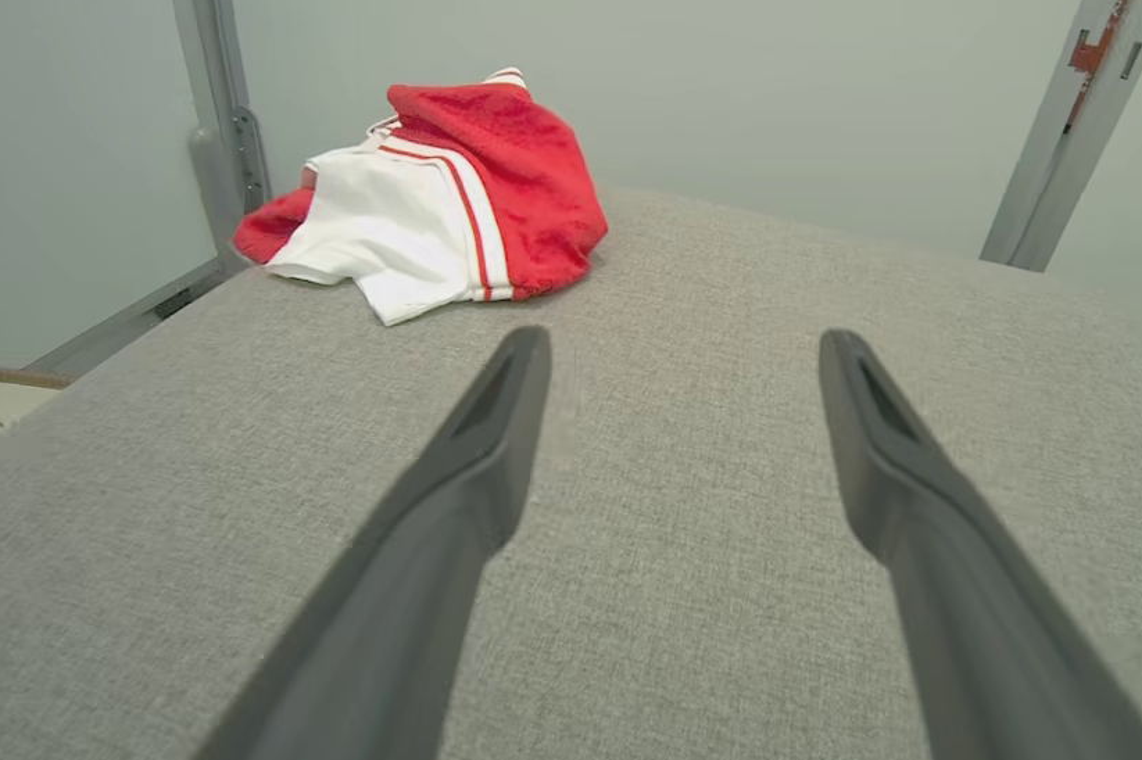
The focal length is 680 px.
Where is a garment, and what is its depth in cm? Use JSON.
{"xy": [444, 214], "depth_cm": 36.4}
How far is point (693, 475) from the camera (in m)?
0.26
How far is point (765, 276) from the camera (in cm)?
39.6
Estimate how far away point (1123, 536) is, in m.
0.25
